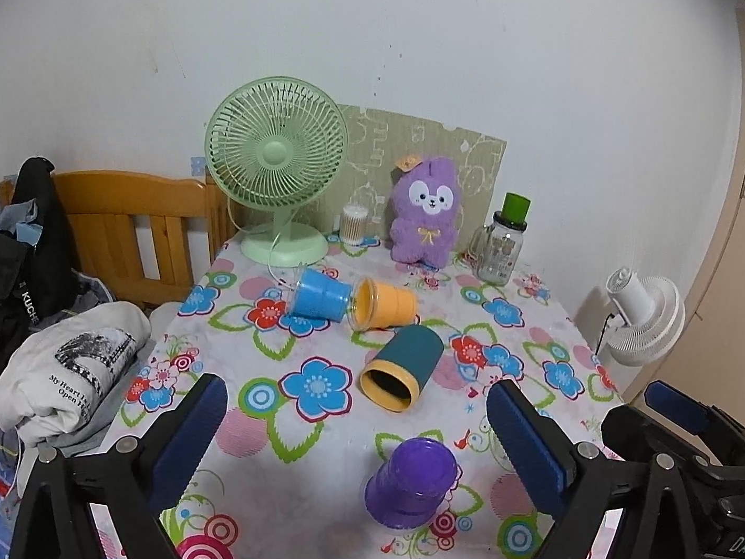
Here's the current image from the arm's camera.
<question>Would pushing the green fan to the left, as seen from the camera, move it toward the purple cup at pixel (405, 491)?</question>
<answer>no</answer>
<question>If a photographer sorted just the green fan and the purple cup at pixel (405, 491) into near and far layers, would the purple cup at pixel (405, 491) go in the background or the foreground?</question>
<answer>the foreground</answer>
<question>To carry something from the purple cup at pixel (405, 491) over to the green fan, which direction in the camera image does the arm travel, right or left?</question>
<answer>left</answer>
